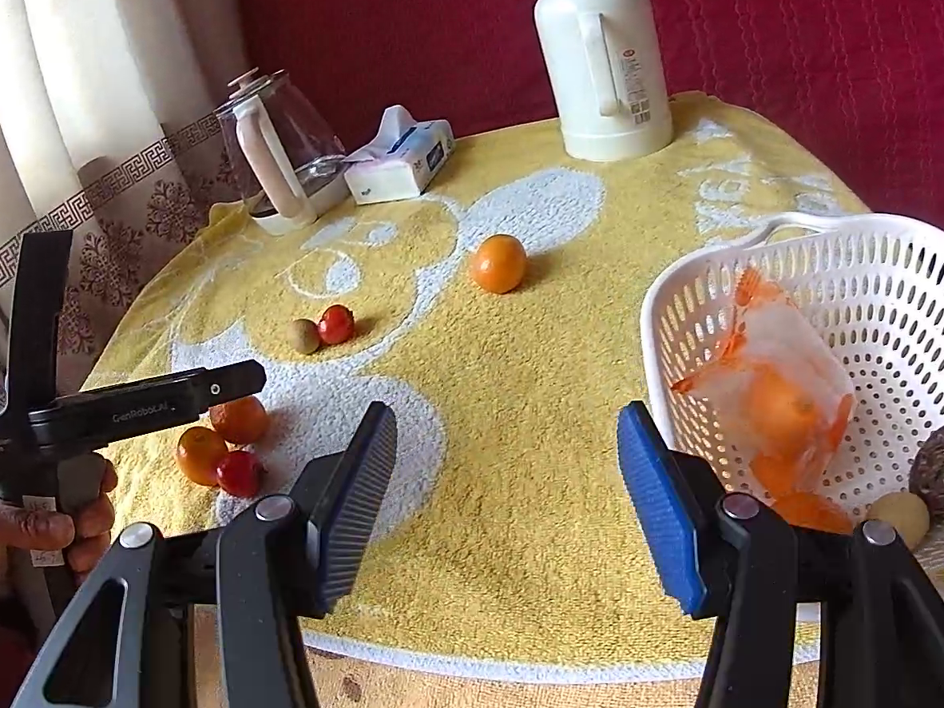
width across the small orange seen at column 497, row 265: 4.2 cm
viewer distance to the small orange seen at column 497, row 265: 34.0 cm
